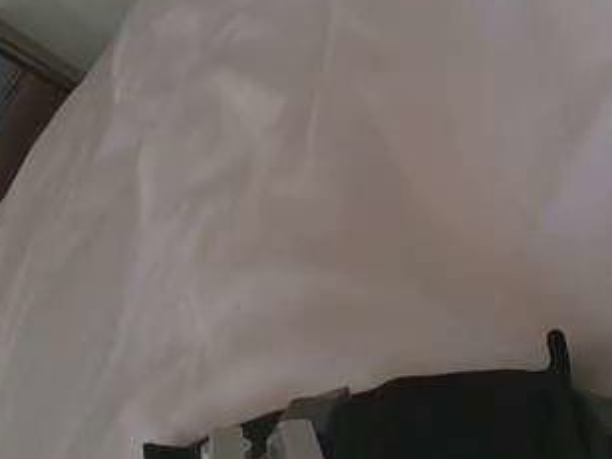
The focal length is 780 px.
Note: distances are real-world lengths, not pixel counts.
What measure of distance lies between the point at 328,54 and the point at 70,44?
3.074 metres

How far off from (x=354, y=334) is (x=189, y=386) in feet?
0.407

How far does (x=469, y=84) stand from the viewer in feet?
0.925

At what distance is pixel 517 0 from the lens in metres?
0.286

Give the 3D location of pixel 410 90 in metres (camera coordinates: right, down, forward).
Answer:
(0.043, -0.057, 0.318)

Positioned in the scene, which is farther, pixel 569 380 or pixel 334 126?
pixel 334 126

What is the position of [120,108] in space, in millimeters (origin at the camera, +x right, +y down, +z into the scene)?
(-177, -118, 791)

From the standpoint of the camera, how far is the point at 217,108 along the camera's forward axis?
1.808 feet

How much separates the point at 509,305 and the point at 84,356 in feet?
1.233

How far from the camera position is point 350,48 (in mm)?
400

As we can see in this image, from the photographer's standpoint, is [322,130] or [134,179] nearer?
[322,130]

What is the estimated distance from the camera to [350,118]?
0.349 metres

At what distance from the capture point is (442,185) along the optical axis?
0.261 metres

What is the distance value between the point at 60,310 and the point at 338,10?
0.309 meters

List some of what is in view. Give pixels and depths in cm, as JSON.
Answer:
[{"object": "black fabric", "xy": [452, 422], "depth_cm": 19.9}]

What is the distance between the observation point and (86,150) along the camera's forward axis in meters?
0.916

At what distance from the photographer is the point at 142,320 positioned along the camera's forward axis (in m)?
0.472
